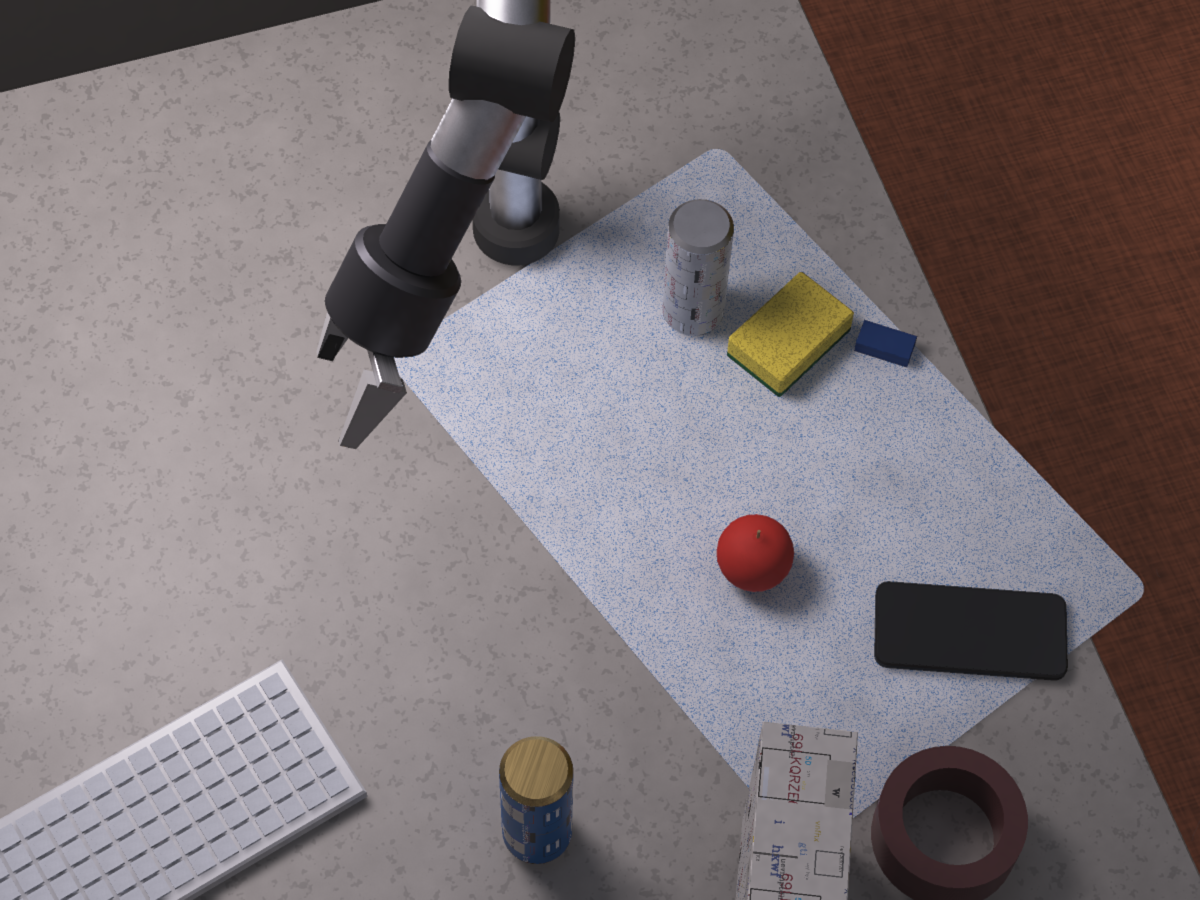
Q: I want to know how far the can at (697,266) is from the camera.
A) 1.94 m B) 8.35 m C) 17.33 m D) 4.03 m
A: A) 1.94 m
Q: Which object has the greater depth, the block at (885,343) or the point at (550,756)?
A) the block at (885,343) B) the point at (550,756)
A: A) the block at (885,343)
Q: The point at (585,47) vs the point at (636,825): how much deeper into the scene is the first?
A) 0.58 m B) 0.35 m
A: B) 0.35 m
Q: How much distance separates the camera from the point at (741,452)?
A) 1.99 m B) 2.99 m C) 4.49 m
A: A) 1.99 m
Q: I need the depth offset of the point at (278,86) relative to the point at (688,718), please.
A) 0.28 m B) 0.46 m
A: A) 0.28 m
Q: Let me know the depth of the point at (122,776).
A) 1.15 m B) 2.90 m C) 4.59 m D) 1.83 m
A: D) 1.83 m
